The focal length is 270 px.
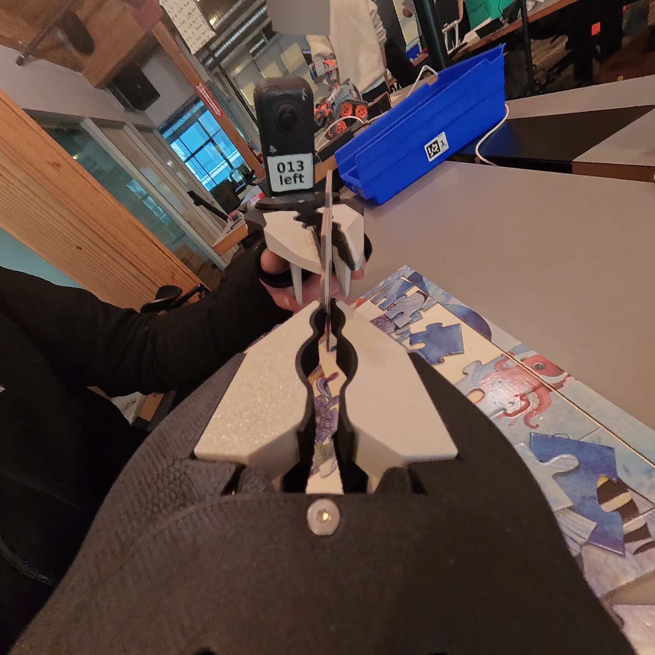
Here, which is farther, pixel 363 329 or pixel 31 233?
pixel 31 233

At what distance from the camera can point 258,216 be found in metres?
0.208

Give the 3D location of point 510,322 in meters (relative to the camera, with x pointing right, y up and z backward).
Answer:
(0.146, 0.004, -0.220)

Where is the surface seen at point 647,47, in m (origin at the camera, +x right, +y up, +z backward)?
(1.661, 1.450, -1.425)

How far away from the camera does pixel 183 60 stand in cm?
387.8

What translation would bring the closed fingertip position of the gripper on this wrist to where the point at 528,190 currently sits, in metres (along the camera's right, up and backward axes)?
(0.234, 0.145, -0.169)

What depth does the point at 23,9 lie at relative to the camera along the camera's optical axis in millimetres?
3013

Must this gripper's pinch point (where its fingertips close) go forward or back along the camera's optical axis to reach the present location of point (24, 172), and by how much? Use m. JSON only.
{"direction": "forward", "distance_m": 0.437}

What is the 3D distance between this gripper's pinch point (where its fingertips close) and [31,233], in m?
0.881

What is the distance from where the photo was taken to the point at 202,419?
7.2 centimetres

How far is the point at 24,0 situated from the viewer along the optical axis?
2932 millimetres

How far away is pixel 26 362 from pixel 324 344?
313 mm

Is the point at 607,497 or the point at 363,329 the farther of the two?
the point at 607,497

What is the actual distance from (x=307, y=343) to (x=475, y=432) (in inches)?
2.28

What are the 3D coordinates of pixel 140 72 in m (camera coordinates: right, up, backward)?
(-3.140, 4.271, -4.602)

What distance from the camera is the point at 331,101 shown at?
0.831 metres

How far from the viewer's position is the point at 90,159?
362.8cm

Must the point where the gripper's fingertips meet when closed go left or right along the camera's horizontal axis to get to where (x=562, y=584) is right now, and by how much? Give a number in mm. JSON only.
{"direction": "right", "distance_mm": 38}

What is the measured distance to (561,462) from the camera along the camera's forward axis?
0.484ft

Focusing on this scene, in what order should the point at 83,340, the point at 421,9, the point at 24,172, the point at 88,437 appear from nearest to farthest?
the point at 88,437 < the point at 83,340 < the point at 24,172 < the point at 421,9

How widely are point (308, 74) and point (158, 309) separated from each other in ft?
20.023

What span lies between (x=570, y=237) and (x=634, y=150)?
5.17 inches

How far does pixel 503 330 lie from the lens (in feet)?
0.719

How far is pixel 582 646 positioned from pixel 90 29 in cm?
617.4

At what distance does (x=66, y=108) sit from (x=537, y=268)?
507.3 cm

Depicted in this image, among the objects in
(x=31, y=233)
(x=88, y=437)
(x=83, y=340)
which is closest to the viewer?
(x=88, y=437)

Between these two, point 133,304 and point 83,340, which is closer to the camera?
point 83,340
